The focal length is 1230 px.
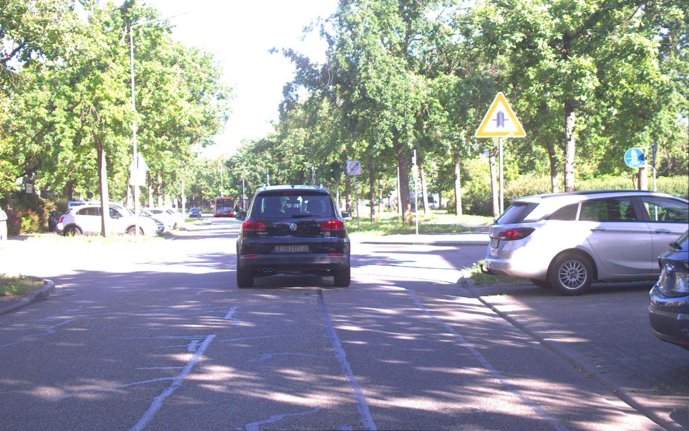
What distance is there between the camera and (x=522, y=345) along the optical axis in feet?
41.3

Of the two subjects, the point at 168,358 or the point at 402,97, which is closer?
the point at 168,358

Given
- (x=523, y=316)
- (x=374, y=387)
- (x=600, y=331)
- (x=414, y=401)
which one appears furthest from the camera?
(x=523, y=316)

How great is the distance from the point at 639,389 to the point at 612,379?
56cm

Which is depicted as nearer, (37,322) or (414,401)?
(414,401)

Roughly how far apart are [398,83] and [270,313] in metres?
32.7

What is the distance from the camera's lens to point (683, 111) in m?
40.7

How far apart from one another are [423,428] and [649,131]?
107 feet

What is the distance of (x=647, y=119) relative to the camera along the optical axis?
39.9 meters

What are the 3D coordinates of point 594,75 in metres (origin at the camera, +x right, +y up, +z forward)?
(4.27, 2.28, 20.85)

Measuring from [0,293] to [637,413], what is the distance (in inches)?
554

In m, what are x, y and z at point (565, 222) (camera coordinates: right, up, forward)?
(3.19, -0.16, 17.61)

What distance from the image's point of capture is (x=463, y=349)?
1224cm

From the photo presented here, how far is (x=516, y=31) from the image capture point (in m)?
19.7

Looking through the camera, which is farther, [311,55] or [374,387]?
[311,55]

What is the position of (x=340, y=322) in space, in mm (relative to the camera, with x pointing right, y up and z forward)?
(-16, -1324, 14765)

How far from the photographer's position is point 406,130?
47787 mm

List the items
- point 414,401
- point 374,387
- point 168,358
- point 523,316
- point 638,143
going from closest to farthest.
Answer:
point 414,401 → point 374,387 → point 168,358 → point 523,316 → point 638,143

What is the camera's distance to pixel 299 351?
39.6 feet

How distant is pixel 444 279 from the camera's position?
21723mm

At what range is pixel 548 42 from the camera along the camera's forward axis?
19736mm

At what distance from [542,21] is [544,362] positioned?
930 cm

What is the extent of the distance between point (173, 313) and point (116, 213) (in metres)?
34.0
